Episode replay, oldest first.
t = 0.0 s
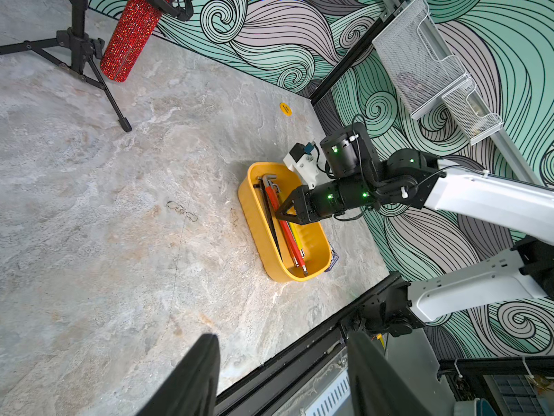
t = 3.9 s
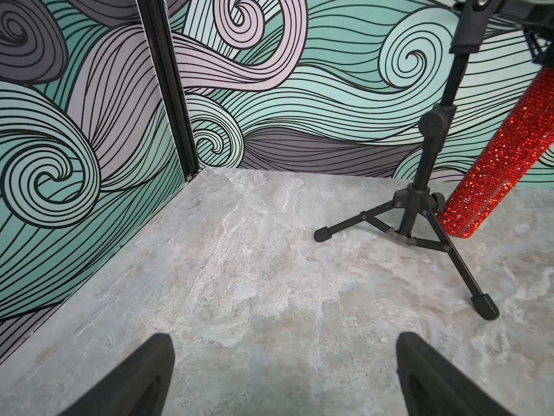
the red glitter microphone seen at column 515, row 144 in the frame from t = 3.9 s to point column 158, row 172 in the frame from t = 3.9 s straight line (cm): 52.3
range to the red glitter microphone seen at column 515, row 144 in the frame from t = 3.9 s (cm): 19.2
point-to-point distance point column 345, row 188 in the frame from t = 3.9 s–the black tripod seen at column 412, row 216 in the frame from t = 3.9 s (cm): 16.3
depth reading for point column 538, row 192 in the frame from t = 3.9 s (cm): 38.1
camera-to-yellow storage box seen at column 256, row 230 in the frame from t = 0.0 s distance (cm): 47.0
